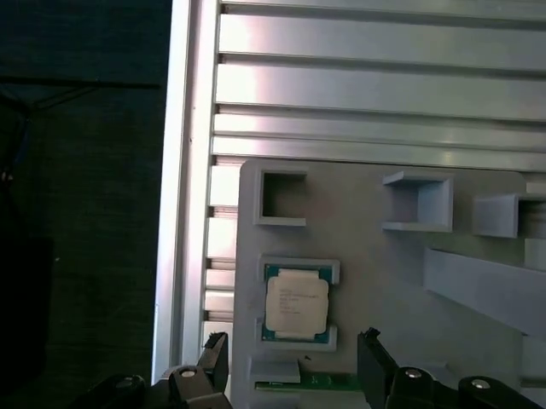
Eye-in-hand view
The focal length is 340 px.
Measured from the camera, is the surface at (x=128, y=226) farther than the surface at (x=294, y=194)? Yes
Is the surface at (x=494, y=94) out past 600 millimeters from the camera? No
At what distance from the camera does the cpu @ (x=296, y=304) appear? About 237 millimeters
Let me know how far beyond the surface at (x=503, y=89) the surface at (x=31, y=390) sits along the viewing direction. About 807 millimeters
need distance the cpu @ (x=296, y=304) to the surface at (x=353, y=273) About 51 millimeters
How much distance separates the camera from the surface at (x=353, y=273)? About 253 millimeters
